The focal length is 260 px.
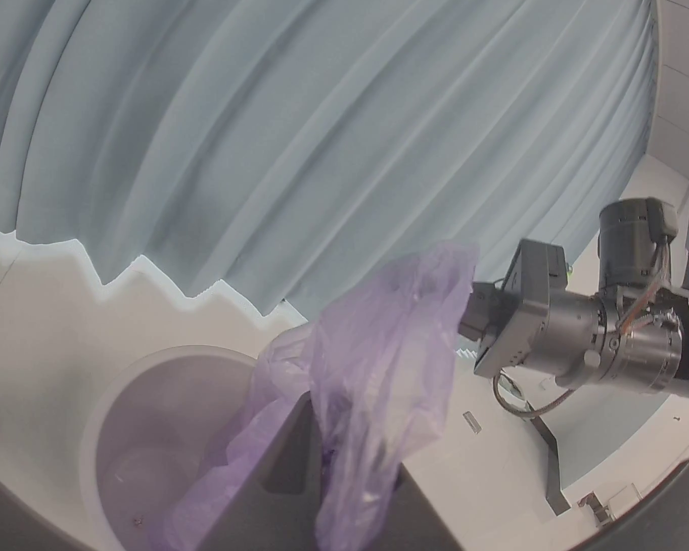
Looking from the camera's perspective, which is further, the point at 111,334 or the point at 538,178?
the point at 538,178

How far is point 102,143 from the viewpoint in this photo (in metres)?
0.300

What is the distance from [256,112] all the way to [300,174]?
17.3 centimetres

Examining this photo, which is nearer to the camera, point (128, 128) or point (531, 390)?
point (128, 128)

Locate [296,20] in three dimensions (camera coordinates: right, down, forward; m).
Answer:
(-0.070, -0.411, 0.303)

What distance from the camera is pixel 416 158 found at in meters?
0.590

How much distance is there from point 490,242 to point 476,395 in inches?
36.64

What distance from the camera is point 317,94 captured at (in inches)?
14.10

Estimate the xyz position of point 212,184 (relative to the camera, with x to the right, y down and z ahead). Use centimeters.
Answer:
(-22.6, -15.5, 39.8)

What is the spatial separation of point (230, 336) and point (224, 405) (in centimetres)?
31.1

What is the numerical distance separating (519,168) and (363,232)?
0.632 metres

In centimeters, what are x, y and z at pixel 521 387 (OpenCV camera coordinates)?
(155.4, 99.5, 196.5)

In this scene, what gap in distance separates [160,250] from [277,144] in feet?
1.120

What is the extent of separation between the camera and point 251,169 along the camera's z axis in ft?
1.300

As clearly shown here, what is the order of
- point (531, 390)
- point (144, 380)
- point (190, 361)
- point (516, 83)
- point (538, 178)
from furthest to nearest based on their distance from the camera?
point (531, 390)
point (538, 178)
point (516, 83)
point (190, 361)
point (144, 380)

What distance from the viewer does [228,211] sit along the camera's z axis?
42.3cm

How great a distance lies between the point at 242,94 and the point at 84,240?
41.9cm

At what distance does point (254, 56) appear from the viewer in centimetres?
31.5

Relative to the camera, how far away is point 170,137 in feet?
1.007

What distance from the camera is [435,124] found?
0.560 metres

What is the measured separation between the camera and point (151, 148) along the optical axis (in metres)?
0.289

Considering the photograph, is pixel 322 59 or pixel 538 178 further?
pixel 538 178

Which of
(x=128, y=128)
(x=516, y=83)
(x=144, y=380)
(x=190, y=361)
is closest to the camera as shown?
(x=144, y=380)
